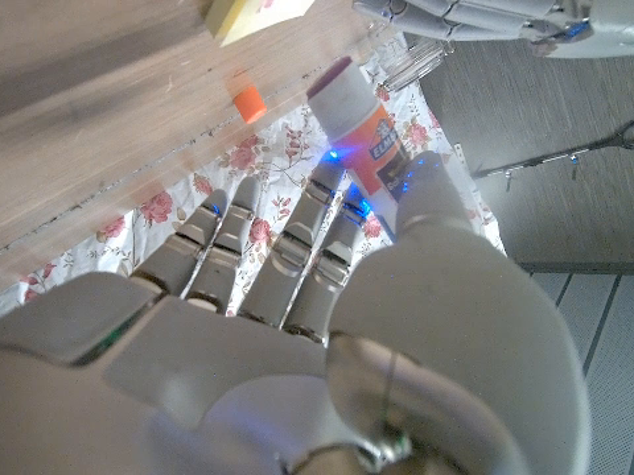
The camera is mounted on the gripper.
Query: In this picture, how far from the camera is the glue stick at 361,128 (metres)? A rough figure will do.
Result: It's roughly 0.12 m from the lens.
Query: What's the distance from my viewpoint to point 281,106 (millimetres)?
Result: Roughly 552 mm.
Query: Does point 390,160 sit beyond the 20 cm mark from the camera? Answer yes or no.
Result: no
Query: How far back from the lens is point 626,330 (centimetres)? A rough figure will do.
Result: About 156 cm from the camera.
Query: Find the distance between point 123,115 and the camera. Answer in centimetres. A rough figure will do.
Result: The camera is 17 cm from point 123,115.
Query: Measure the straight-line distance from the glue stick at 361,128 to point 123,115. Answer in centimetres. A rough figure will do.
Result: I get 15 cm.
